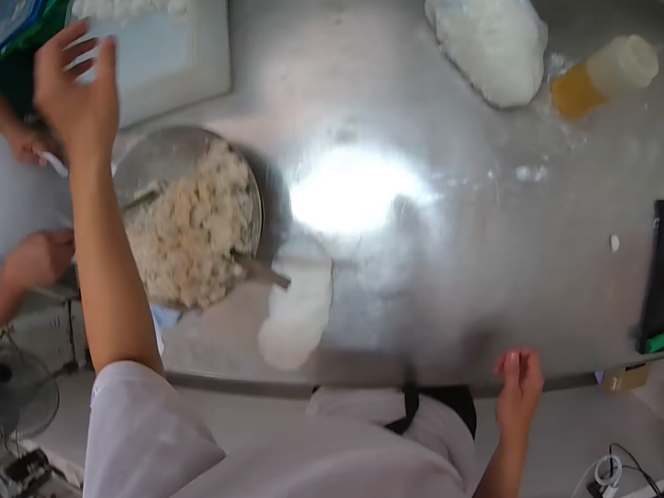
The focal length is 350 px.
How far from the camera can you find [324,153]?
1.758ft

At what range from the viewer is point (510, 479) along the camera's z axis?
346mm

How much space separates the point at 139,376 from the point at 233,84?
0.484 metres

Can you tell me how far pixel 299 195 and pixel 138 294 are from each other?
1.003 feet

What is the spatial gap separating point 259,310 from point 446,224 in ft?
1.132

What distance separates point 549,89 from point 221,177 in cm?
54.4

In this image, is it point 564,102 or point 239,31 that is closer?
point 564,102

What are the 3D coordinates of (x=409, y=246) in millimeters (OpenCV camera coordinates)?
(122, -5, 539)

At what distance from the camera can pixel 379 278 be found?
55.4 centimetres

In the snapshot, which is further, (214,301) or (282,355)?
(282,355)

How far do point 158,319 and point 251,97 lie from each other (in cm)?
45.1

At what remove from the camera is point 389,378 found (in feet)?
1.941

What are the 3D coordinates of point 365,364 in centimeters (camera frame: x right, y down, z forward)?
(6.0, 20.3, 58.6)

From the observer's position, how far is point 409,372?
0.593 metres

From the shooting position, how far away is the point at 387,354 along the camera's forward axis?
0.581 m

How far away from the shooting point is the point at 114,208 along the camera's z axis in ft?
0.956

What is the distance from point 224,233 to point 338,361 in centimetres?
29.5

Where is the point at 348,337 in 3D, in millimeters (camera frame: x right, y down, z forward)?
(28, 151, 576)

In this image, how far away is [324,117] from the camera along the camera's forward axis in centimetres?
52.8

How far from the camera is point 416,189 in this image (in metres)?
0.523
